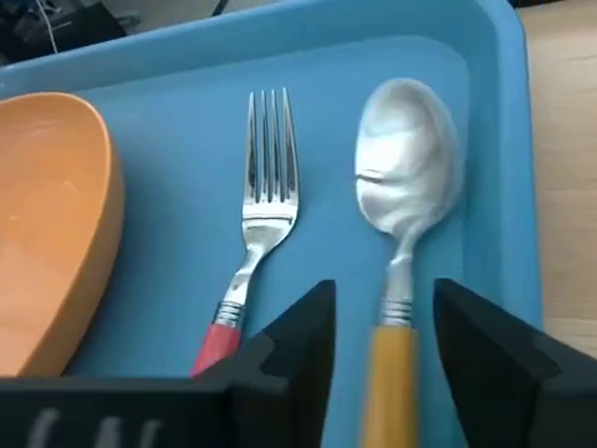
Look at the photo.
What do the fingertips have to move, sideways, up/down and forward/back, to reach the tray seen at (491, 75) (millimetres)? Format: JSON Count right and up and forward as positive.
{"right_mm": 47, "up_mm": 56, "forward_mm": 73}
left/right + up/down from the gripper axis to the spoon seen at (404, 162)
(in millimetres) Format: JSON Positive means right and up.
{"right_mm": 12, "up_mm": 25}
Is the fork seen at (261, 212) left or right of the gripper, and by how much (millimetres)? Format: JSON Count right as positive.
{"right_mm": -46}
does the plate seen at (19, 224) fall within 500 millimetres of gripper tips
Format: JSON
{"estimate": true}
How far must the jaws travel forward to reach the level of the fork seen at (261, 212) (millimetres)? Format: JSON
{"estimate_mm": 70}
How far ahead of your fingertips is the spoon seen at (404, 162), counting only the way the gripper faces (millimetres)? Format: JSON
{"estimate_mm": 51}
